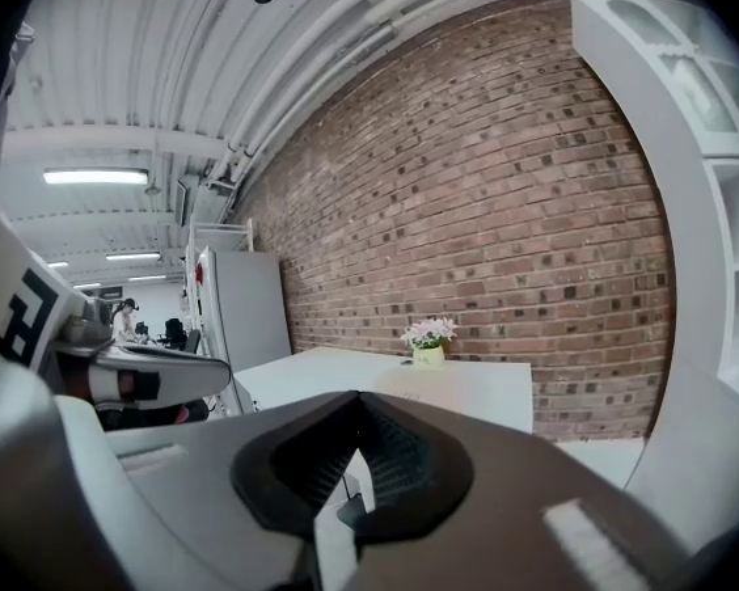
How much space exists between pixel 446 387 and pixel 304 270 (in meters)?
1.17

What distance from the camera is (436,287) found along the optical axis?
31.80 inches

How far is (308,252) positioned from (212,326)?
840 millimetres

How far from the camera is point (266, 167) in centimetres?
170.5

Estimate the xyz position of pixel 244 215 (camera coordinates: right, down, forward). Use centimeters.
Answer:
(-160.5, -103.8, 215.9)

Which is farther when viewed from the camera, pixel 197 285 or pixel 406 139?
pixel 197 285

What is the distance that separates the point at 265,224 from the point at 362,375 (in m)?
1.75

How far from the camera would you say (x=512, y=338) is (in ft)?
2.09

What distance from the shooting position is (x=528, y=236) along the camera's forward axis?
57.3 cm

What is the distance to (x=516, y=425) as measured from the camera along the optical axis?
1.071 ft

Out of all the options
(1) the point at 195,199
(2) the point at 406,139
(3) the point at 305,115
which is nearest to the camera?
(2) the point at 406,139

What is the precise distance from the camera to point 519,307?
0.62 m

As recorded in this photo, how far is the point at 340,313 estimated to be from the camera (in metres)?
1.19

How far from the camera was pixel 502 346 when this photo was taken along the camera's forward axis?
66.1 cm

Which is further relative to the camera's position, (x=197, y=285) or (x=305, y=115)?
(x=197, y=285)

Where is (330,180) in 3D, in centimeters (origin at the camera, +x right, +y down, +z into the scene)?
(-23.9, -73.3, 112.8)

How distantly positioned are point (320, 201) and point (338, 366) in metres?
1.03

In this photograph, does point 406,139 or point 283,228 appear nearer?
point 406,139

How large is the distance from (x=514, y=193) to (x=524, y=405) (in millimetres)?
680

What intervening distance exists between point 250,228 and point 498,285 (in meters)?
2.16

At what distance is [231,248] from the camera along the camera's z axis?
197.6 centimetres

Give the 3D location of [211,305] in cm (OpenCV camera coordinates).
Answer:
(-101.9, 6.9, 105.6)

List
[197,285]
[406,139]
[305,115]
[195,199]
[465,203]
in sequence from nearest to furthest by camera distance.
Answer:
1. [465,203]
2. [406,139]
3. [305,115]
4. [197,285]
5. [195,199]
